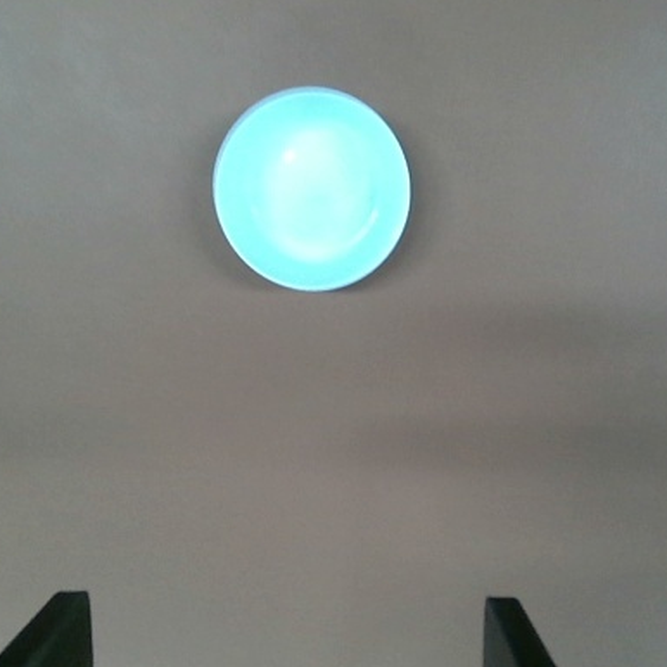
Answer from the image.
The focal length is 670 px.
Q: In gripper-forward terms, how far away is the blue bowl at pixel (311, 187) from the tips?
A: roughly 0.302 meters
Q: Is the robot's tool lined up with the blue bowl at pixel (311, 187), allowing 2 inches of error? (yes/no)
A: no
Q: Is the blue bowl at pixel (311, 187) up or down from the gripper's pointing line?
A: up
